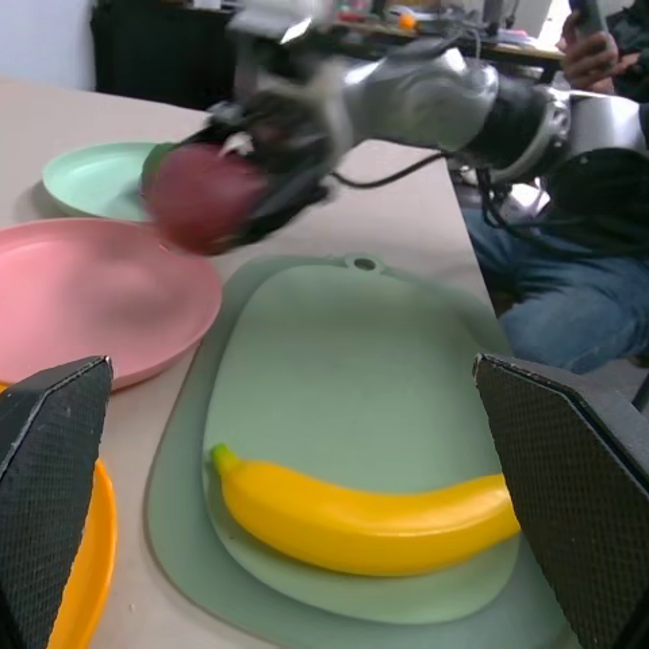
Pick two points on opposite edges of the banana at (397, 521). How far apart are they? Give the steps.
Actual size ≈ 13.3 cm
Opposite edges: (226, 503), (514, 534)
Size in pixels = √((514 - 226)² + (534 - 503)²) = 290 px
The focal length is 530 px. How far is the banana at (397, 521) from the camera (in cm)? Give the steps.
Depth = focal length · actual size / size in pixels = 530 · 13.3 / 290 = 24.3 cm
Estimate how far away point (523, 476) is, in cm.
8.4
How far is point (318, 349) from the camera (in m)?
0.353
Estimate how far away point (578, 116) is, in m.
0.354
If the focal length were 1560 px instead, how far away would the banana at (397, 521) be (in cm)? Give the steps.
Depth = focal length · actual size / size in pixels = 1560 · 13.3 / 290 = 71.5 cm
